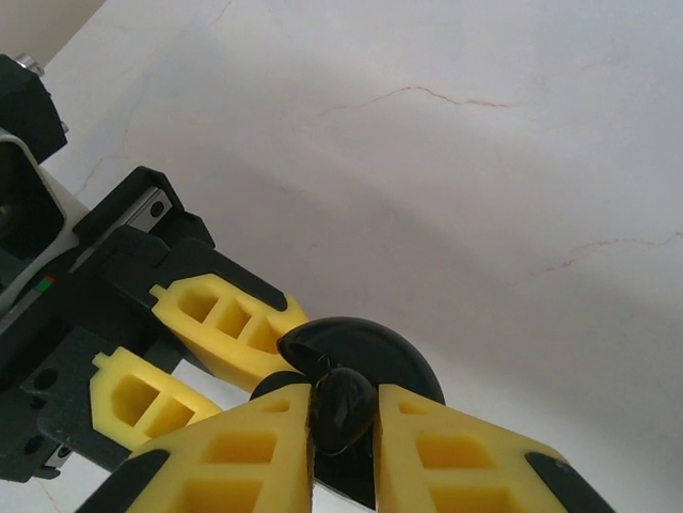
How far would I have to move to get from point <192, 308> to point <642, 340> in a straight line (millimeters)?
Somewhere around 198 millimeters.
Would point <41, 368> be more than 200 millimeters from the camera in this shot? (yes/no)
no
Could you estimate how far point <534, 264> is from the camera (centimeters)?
That's 22.0 centimeters.
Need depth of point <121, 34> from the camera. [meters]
It's about 0.436 meters away.
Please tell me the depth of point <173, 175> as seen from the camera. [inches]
About 13.0 inches.
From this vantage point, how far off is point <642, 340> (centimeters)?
Roughly 19.3 centimeters.
